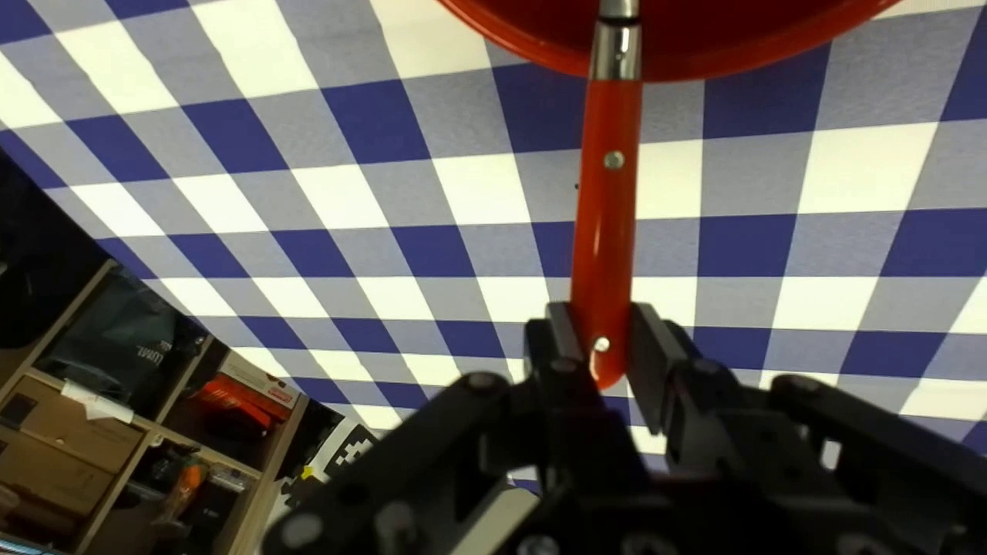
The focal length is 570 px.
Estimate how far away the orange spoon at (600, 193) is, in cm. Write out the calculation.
Physical span ≈ 1.6 cm
Edges: (578, 192), (636, 195)
Apparent span = √((636 - 578)² + (195 - 192)²) = 58 px
Distance from the camera = focal length · physical span / apparent span = 570 · 1.6 / 58 = 15.7 cm
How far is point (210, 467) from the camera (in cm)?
179.0
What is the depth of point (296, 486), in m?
1.712
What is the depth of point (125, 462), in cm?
160.5
